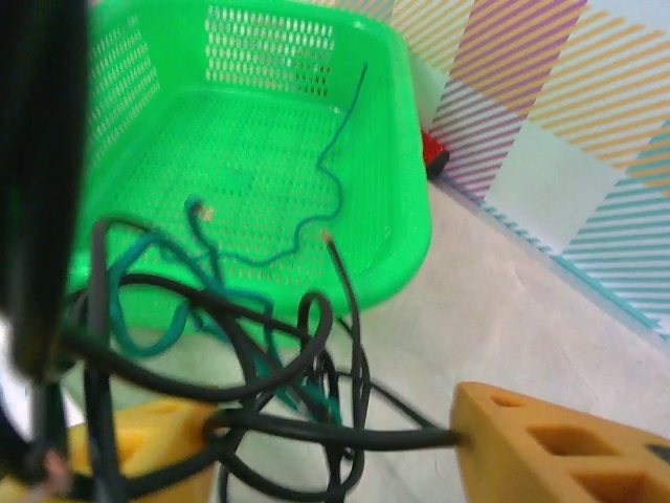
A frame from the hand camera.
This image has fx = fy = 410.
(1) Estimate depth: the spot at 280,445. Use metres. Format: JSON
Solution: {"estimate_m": 0.216}
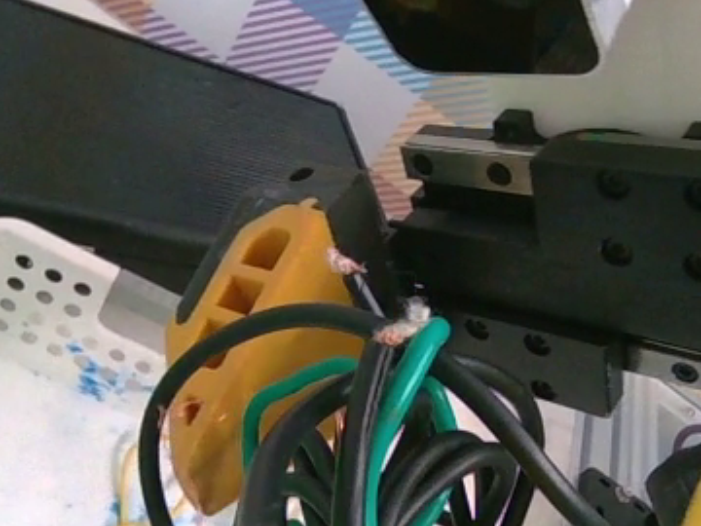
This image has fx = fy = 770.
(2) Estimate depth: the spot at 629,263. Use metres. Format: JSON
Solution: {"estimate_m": 0.148}
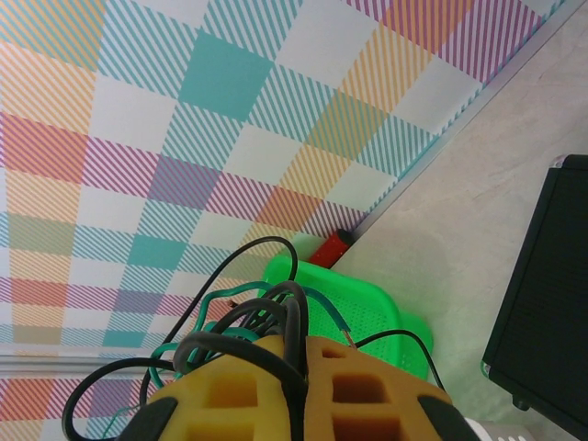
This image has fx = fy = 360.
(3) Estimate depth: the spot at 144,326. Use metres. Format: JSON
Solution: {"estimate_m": 0.829}
